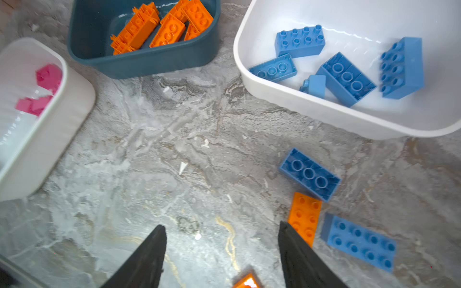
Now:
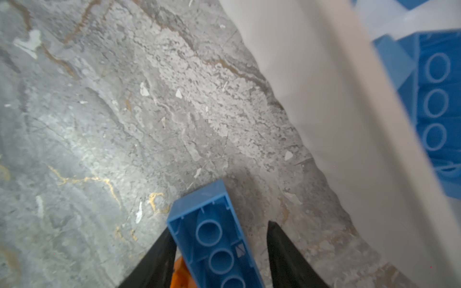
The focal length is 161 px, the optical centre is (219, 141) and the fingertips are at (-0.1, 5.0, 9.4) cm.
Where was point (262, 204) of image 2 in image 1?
[313, 152]
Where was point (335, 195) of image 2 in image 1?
[344, 130]
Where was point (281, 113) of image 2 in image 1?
[296, 114]
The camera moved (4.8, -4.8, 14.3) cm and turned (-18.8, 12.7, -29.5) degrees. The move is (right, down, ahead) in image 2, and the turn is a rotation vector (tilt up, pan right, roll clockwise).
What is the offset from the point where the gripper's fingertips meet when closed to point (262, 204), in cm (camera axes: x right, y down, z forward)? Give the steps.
Match in image 1: (313, 152)
Lens distortion: small, but non-square pixels can throw off triangulation
Depth ≈ 10.5 cm
Right of the camera ≈ 2.8 cm
Down from the camera ≈ 3.9 cm
From the fingertips = (right, down, depth) - fingertips = (2.8, 3.9, 10.5) - (-0.1, 5.0, 9.4) = (2.9, -1.1, 1.1) cm
Between the fingers? maybe
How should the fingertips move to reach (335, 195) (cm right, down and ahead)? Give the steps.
Match in image 1: (344, 130)
Lens distortion: small, but non-square pixels can throw off triangulation
Depth ≈ 11.0 cm
Right of the camera ≈ 7.9 cm
Down from the camera ≈ 3.5 cm
From the fingertips = (right, down, depth) - fingertips = (7.9, 3.5, 11.0) - (-0.1, 5.0, 9.4) = (8.0, -1.5, 1.6) cm
Between the fingers? no
